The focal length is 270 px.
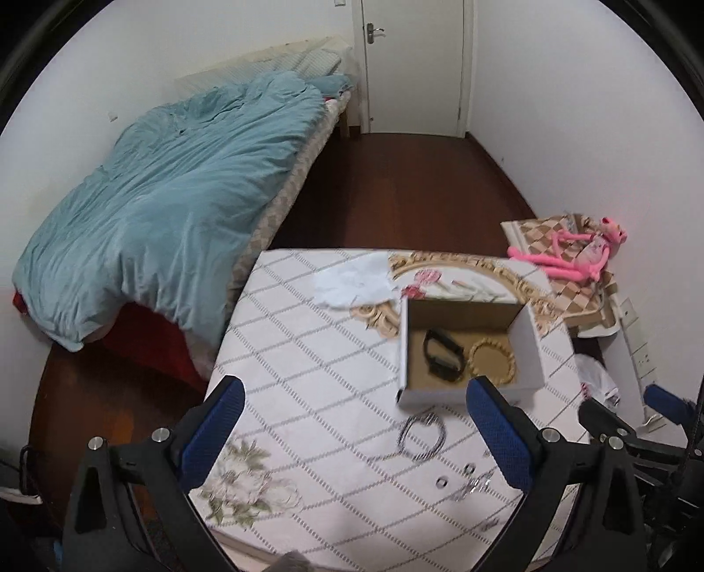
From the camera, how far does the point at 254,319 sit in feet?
1.321

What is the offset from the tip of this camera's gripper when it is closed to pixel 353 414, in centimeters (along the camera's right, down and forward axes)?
(0.0, 10.6, 18.0)

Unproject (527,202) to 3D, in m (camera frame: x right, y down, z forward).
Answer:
(0.953, -0.532, 1.191)

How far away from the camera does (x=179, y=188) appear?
382 mm

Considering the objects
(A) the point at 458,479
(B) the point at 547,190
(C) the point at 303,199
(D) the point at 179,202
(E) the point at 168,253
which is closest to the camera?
(A) the point at 458,479

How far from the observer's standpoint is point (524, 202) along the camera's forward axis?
1.211 meters

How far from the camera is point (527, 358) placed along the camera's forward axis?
11.44 inches

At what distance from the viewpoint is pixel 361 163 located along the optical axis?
164.7 cm

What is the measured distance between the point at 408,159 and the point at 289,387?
5.807ft

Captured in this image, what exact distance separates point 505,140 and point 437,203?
72.3 centimetres

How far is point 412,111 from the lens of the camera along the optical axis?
182.3cm

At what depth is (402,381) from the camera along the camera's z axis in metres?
0.263

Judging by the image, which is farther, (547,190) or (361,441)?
(547,190)

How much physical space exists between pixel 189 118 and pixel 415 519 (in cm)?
207.9

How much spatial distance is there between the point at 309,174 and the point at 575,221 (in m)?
1.493

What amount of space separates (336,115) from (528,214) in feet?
3.791

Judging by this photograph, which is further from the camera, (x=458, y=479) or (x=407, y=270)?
(x=407, y=270)

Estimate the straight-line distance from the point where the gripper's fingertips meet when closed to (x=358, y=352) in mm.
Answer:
233

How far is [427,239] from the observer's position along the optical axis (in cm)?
115.3

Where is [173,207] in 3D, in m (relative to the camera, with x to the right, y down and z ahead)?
(-0.301, -0.153, 0.358)

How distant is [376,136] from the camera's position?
6.504 ft

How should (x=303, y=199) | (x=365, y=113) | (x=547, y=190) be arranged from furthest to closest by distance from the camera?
(x=365, y=113), (x=303, y=199), (x=547, y=190)

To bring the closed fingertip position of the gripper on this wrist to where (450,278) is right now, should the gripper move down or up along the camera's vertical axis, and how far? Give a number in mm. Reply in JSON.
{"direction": "up", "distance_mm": 68}

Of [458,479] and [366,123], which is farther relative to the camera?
[366,123]

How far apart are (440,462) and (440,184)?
152.6cm

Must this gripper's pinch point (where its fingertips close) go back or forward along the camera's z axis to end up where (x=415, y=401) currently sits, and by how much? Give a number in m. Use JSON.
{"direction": "forward", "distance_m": 0.167}

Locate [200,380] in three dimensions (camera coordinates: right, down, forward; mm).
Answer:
(-322, 171, 484)
